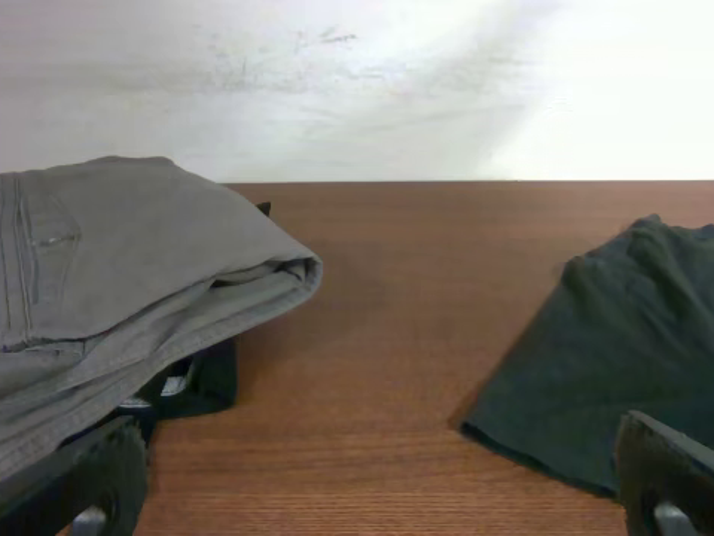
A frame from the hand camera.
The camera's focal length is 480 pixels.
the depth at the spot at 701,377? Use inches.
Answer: About 12.0 inches
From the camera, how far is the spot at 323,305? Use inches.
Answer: About 15.8 inches
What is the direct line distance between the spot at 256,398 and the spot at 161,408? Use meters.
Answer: About 0.057 meters
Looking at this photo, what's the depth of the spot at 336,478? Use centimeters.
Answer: About 26.6 centimeters
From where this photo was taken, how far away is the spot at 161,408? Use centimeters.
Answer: About 29.5 centimeters
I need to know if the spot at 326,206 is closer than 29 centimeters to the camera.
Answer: No
